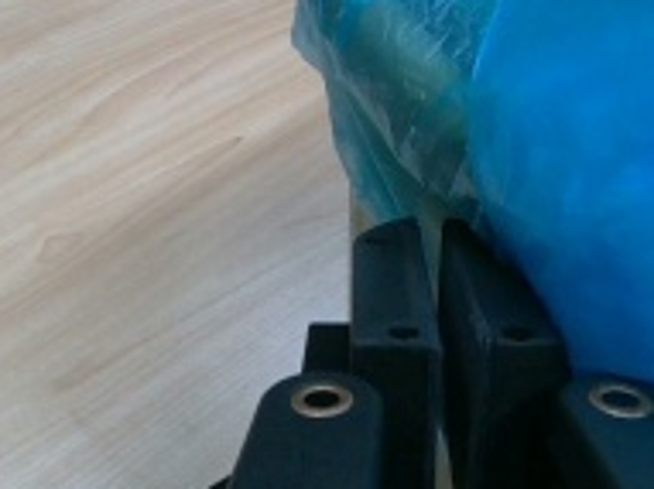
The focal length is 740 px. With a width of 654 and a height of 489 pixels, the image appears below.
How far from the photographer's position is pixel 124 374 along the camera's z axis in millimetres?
280

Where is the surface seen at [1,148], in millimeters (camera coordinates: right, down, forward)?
(-151, -45, 352)

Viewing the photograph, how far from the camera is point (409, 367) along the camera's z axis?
0.078 m

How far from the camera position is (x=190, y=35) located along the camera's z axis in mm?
420

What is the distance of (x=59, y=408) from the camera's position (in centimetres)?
26.9

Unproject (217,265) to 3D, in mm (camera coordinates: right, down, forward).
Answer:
(-46, 9, 317)

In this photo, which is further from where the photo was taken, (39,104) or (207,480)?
(39,104)

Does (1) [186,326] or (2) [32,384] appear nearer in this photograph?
(2) [32,384]

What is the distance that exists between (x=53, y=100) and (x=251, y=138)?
0.331 ft

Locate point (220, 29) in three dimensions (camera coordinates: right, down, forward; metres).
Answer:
(-0.060, -0.123, 0.428)

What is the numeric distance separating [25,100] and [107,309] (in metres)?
0.138

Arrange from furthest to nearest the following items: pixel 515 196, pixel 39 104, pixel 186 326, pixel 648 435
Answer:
1. pixel 39 104
2. pixel 186 326
3. pixel 515 196
4. pixel 648 435

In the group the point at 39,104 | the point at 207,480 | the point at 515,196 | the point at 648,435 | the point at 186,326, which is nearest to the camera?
the point at 648,435

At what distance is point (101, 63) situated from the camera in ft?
1.308

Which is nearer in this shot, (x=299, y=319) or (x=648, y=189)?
(x=648, y=189)

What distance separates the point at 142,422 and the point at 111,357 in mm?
31

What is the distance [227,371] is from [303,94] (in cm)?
17.1

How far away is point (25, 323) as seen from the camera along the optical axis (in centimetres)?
29.1

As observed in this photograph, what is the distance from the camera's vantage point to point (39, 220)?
32.5 centimetres

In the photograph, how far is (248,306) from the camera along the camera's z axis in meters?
0.305

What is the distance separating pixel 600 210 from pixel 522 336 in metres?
0.017

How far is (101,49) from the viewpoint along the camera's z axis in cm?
40.6

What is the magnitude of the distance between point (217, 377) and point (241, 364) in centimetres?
1.1
